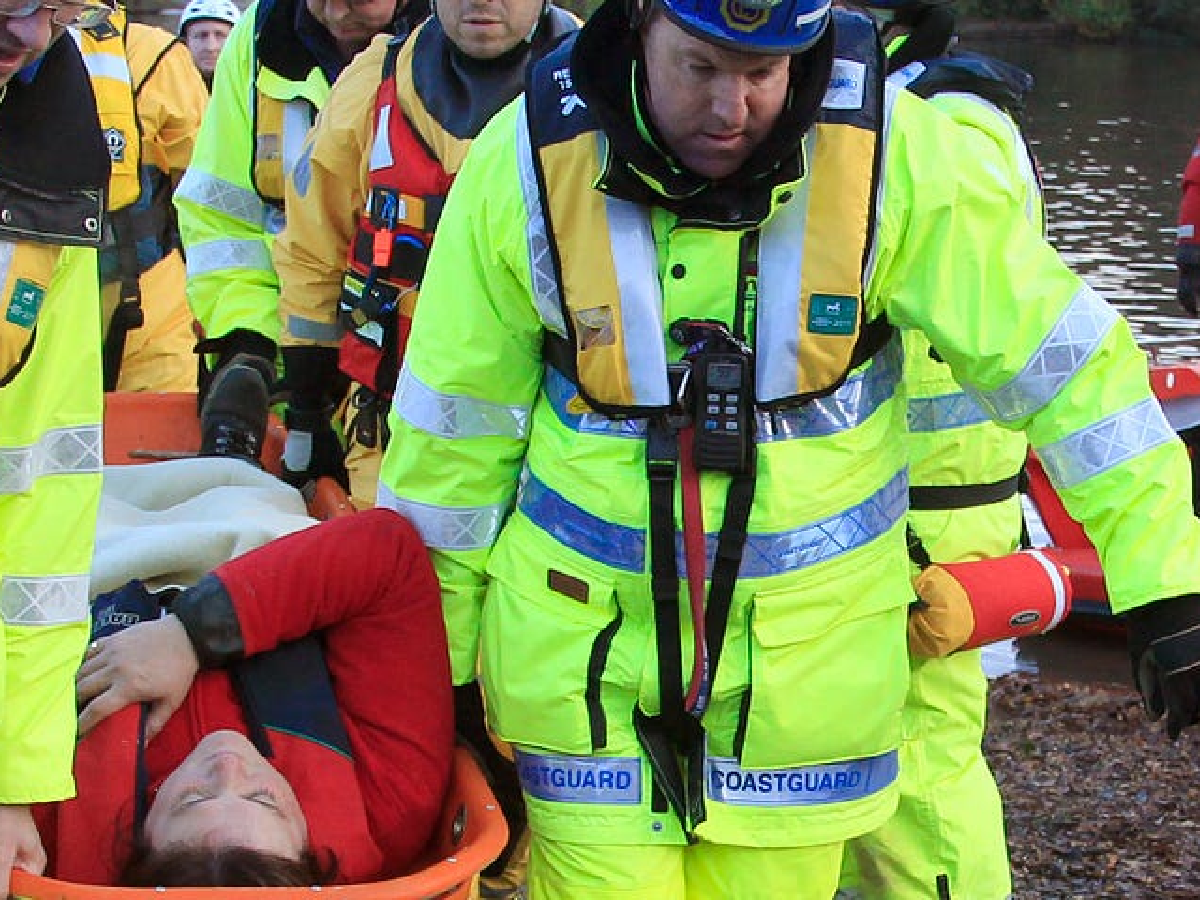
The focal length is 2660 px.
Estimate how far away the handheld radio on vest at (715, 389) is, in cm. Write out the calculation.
Endpoints: (710, 320), (725, 473)
Physical span ≈ 17.8 cm
Span in pixels = sqrt((725 - 710)^2 + (473 - 320)^2) = 154 px
Depth = focal length * physical span / span in pixels = 2660 * 17.8 / 154 = 307.5 cm
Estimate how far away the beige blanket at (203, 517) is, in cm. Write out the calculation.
Endpoints: (94, 543), (318, 521)
Physical span ≈ 35.8 cm
Span in pixels = sqrt((318 - 94)^2 + (543 - 521)^2) = 225 px
Depth = focal length * physical span / span in pixels = 2660 * 35.8 / 225 = 423.2 cm
